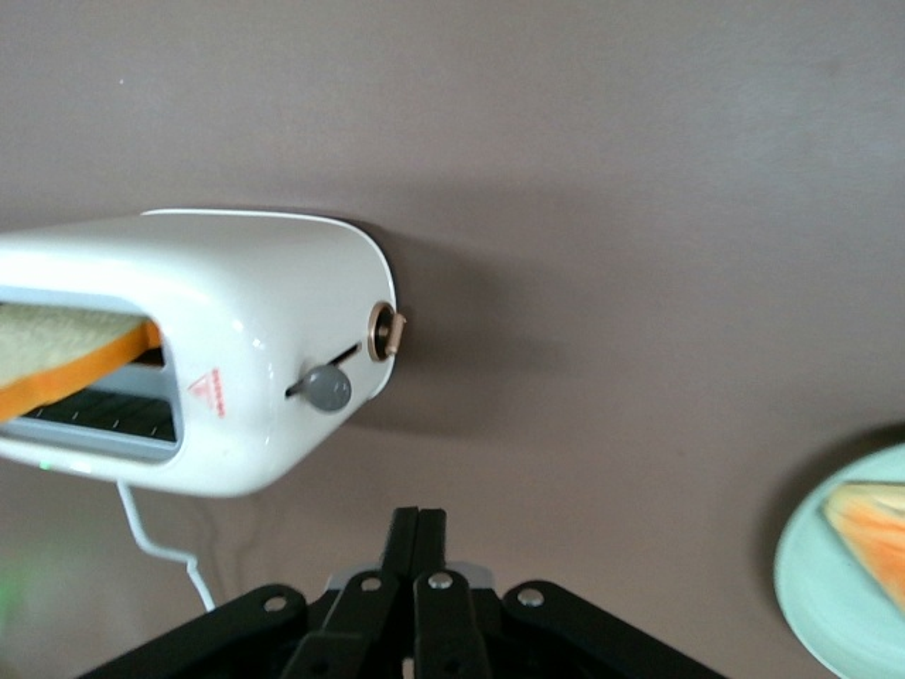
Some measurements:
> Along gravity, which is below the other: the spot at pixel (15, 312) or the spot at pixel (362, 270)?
the spot at pixel (362, 270)
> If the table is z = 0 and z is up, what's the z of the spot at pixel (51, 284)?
6 inches
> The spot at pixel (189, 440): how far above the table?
6 inches
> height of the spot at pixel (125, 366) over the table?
6 inches
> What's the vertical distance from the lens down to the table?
14 inches
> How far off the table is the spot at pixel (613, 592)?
0 inches
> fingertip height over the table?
9 inches
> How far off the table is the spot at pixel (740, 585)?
0 inches
